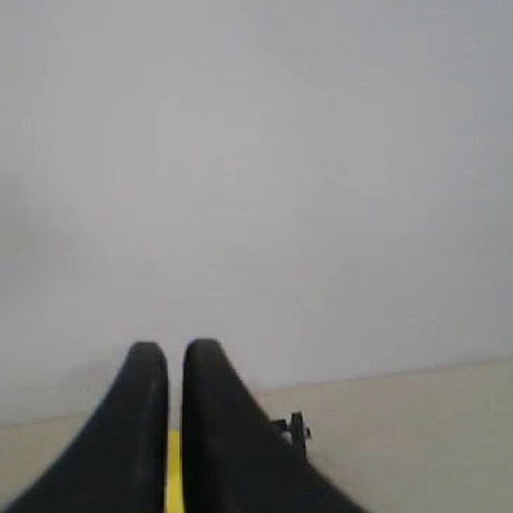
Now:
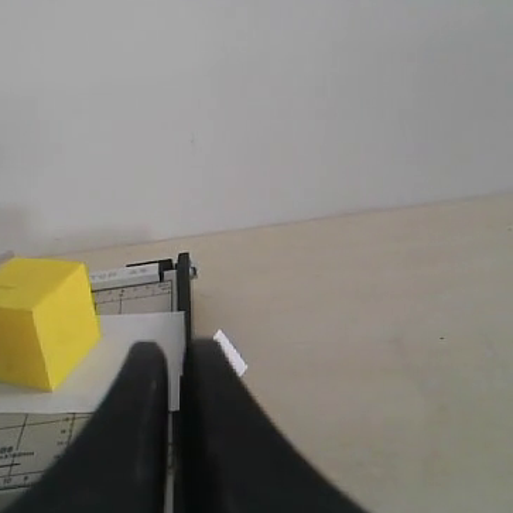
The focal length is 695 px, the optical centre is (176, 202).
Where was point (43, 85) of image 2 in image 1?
[158, 252]
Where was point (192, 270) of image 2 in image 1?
[306, 431]
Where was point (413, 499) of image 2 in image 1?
out of view
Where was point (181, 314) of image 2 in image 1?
hidden
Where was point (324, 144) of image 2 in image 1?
[429, 299]
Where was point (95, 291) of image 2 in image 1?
hidden
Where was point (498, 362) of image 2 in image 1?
out of view
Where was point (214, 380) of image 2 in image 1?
on the gripper
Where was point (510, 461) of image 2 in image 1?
out of view
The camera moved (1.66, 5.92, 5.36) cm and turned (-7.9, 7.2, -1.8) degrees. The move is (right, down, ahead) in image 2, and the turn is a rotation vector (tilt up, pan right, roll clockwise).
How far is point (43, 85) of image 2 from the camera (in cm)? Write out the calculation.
Same point in image 1: (158, 252)
Lens distortion: small
Without the rotation = (158, 252) rotated by (7.9, -7.2, 1.8) degrees = (70, 154)
Disparity in y = 154 - 85 = 69 px
Pixels from centre = 154 - 202 = -48 px
Depth = (focal length · move down - pixels from centre · move ahead) / disparity = (695 · 5.92 - (-48) · 5.36) / 69 = (4114.4 - (-257.28)) / 69 = 4371.68 / 69 = 63.4 cm
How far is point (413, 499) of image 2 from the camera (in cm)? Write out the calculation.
Same point in image 1: out of view, so can't triangulate
Depth ≈ 37.3 cm
